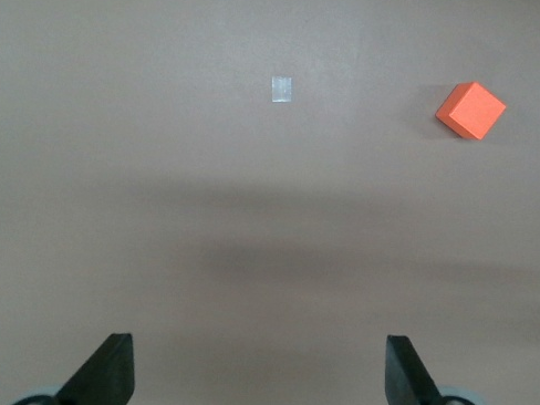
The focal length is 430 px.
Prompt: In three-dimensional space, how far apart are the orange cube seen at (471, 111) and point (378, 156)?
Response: 0.122 meters

